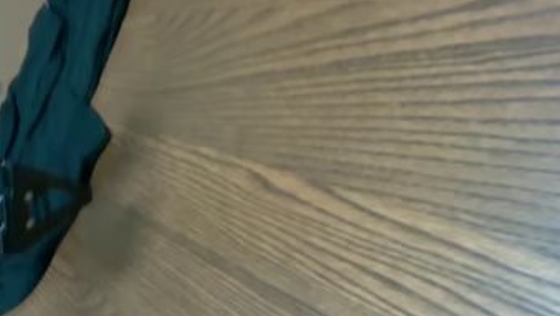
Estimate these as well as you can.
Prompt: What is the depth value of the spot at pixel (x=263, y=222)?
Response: ~0.367 m.

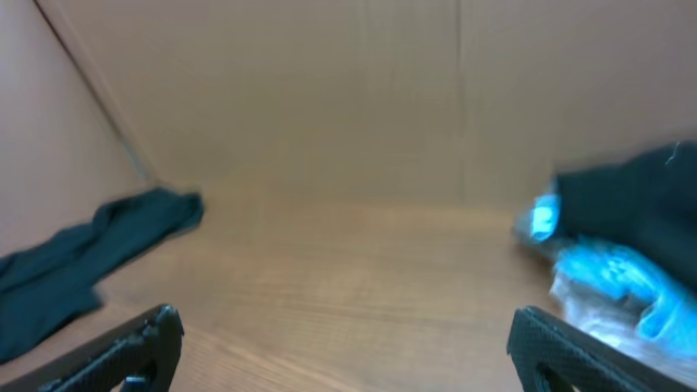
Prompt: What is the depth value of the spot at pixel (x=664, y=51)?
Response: ~0.414 m.

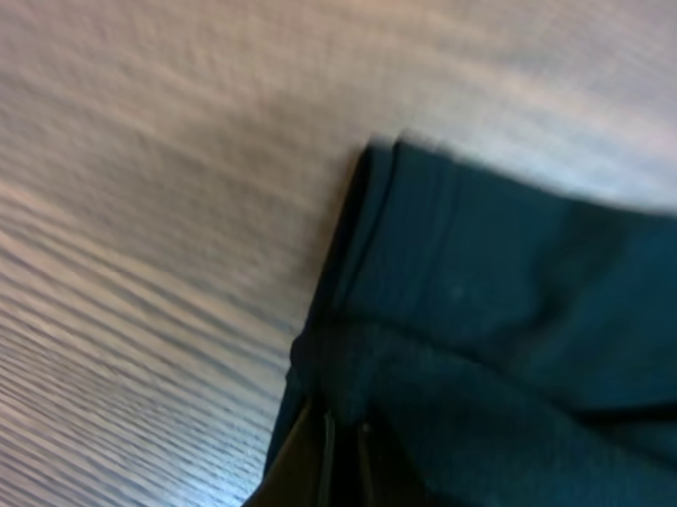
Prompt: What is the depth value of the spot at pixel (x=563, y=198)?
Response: ~0.155 m.

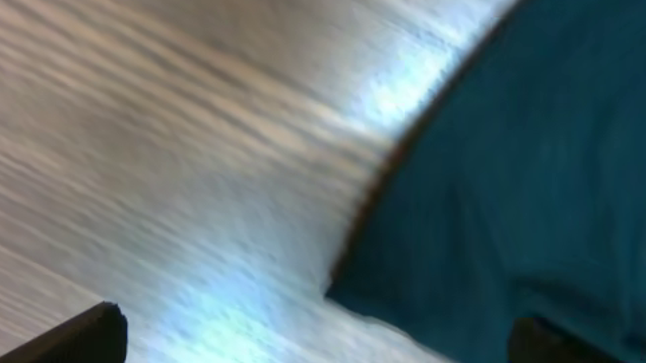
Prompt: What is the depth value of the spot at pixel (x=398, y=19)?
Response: ~0.152 m.

